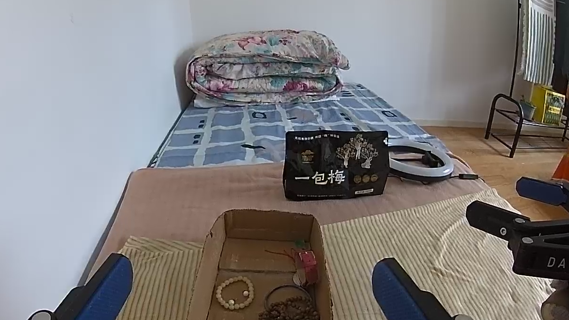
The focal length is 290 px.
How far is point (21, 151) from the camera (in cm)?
31.9
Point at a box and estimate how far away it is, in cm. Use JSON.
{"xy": [254, 245], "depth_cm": 50.5}
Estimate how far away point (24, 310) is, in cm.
28.5
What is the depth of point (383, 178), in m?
0.61
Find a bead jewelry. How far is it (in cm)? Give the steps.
Location: (231, 305)
Opposite edges: (215, 293), (254, 293)
Apparent size = 254 - 215 = 39 px
Physical size ≈ 5.8 cm
Distance from the camera = focal length × physical size / apparent size = 290 × 5.8 / 39 = 43.1 cm
